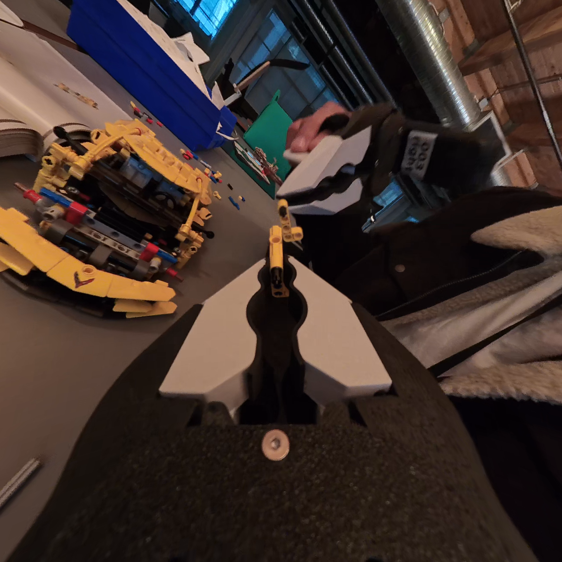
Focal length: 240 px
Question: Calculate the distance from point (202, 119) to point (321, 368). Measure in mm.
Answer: Around 566 mm.

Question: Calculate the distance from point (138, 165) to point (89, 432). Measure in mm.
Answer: Around 243 mm.

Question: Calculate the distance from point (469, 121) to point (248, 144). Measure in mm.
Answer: Around 3346 mm.

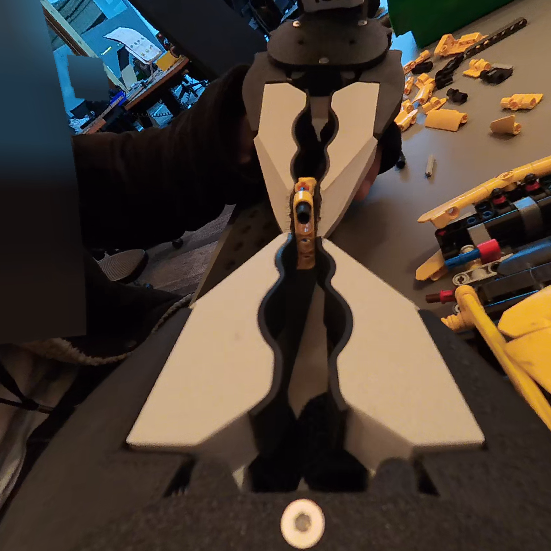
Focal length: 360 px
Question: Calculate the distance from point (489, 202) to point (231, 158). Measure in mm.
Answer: Around 224 mm.

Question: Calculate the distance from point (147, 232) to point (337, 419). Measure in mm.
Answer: Around 387 mm.

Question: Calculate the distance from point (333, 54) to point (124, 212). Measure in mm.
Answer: Around 277 mm.

